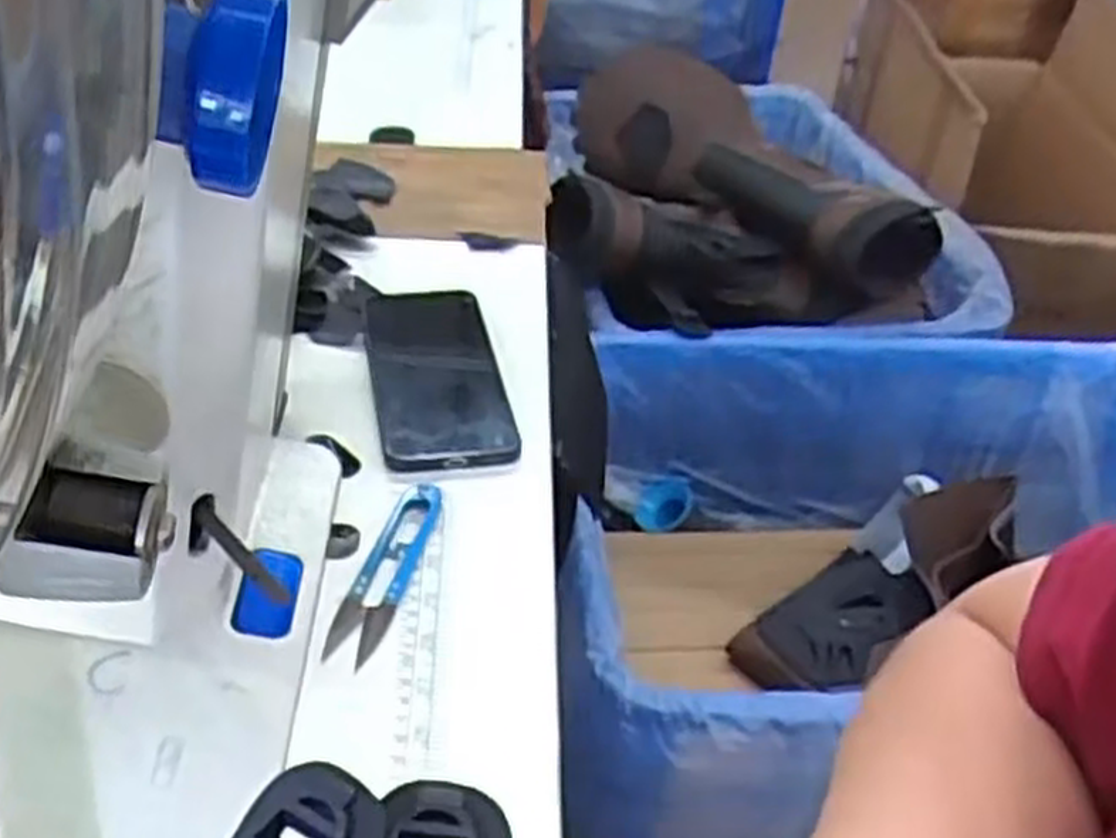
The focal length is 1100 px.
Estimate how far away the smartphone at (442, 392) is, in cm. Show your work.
Edge pixels: (440, 291), (440, 471)
Physical size across the view ≈ 11.0 cm
Size in the image = 471 − 291 = 180 px
Depth = focal length × physical size / size in the image = 1100 × 11.0 / 180 = 67.2 cm
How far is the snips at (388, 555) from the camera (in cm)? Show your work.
Edge pixels: (422, 484), (327, 659)
Physical size across the view ≈ 10.0 cm
Size in the image = √((422 − 327)² + (659 − 484)²) = 199 px
Depth = focal length × physical size / size in the image = 1100 × 10.0 / 199 = 55.3 cm
